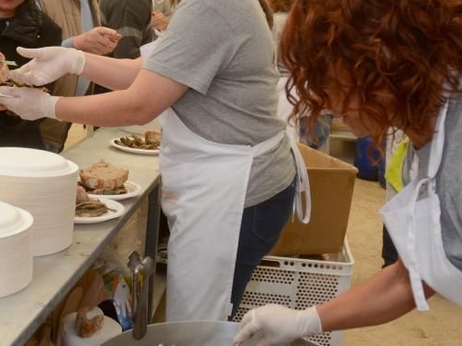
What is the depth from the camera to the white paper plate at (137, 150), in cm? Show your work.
Opposite edges: (110, 143), (158, 154)
True size across the view ≈ 23.7 cm
Size in pixels = sqrt((158 - 110)^2 + (154 - 143)^2) = 49 px
Focal length ≈ 650 px
Depth = focal length * true size / size in pixels = 650 * 23.7 / 49 = 314.4 cm
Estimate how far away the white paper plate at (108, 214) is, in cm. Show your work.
Opposite edges: (74, 219), (125, 208)
True size across the view ≈ 16.5 cm
Size in pixels = sqrt((125 - 74)^2 + (219 - 208)^2) = 52 px
Depth = focal length * true size / size in pixels = 650 * 16.5 / 52 = 206.2 cm
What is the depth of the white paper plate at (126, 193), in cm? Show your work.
Opposite edges: (91, 195), (142, 190)
True size across the view ≈ 18.5 cm
Size in pixels = sqrt((142 - 91)^2 + (195 - 190)^2) = 51 px
Depth = focal length * true size / size in pixels = 650 * 18.5 / 51 = 235.8 cm
